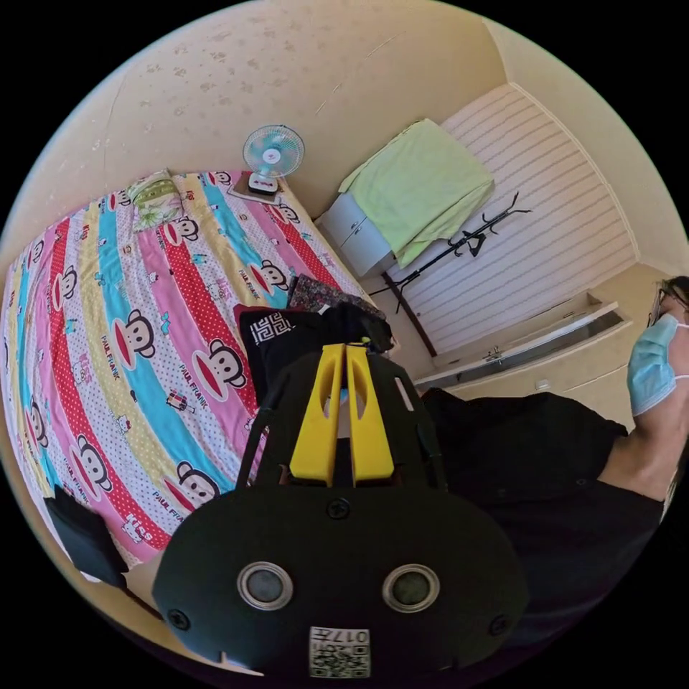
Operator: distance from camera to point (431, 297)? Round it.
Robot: around 200 cm
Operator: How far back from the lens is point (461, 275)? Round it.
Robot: around 166 cm
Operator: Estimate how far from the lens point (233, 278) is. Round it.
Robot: around 71 cm
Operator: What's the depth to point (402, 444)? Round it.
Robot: around 7 cm
